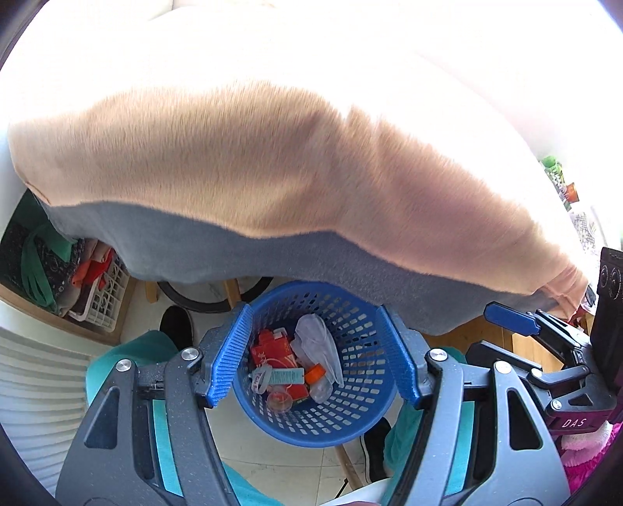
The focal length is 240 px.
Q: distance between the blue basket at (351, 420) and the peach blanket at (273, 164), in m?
Roughly 0.365 m.
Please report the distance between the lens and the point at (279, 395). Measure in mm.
Roughly 392 mm.
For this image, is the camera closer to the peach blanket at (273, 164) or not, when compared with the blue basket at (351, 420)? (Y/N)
Y.
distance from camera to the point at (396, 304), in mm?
Roughly 278 mm.
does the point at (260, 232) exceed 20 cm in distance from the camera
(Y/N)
N.
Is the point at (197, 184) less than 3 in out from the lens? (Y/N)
N.
